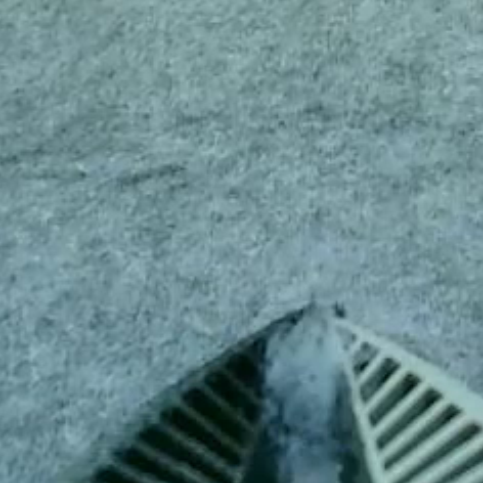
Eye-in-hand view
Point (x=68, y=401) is 0.0 cm above the table.
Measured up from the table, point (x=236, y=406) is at 6.5 cm.
